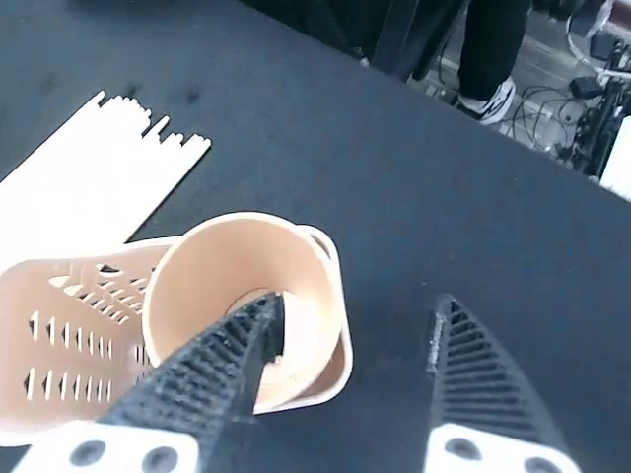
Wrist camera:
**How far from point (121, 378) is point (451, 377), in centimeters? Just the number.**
27.6

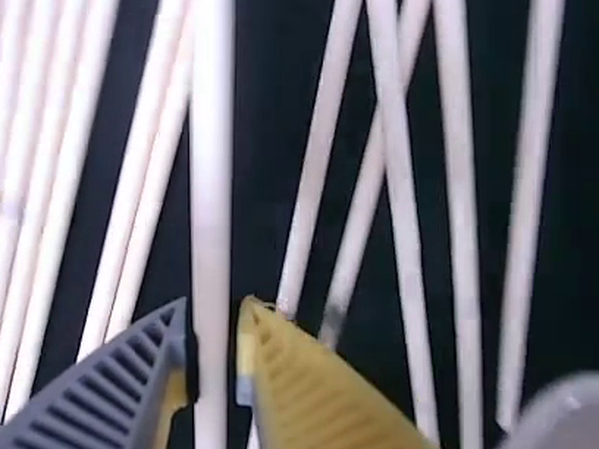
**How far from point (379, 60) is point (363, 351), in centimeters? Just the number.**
7.8

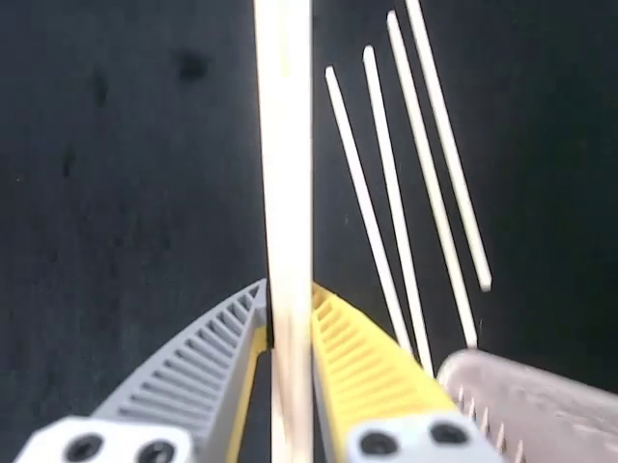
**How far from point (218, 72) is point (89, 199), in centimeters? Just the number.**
10.5

